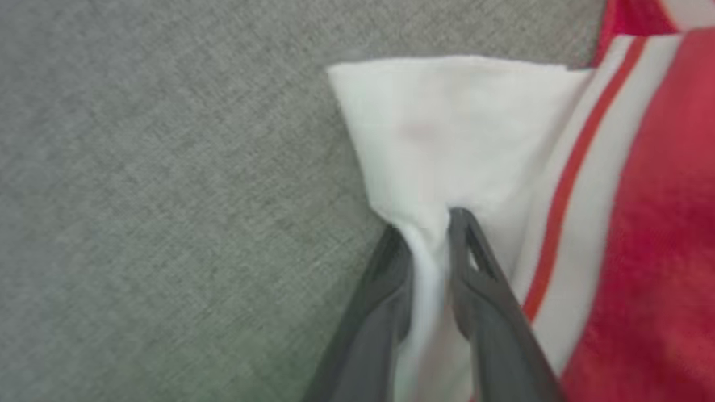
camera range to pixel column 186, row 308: 9.4 cm.
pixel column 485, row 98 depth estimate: 8.7 cm.
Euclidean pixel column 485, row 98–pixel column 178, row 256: 7.8 cm.
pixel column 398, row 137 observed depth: 8.7 cm.
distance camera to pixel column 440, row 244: 8.6 cm.
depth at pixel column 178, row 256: 9.4 cm.
